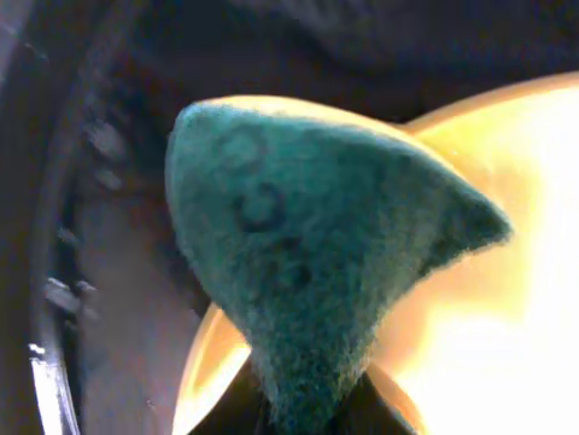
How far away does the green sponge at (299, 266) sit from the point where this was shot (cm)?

6.8 cm

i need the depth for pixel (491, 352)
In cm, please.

9.6 cm

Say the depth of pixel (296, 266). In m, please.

0.069 m

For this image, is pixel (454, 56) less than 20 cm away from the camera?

yes

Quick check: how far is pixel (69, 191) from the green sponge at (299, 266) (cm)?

7.8 cm

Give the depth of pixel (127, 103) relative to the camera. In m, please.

0.102 m

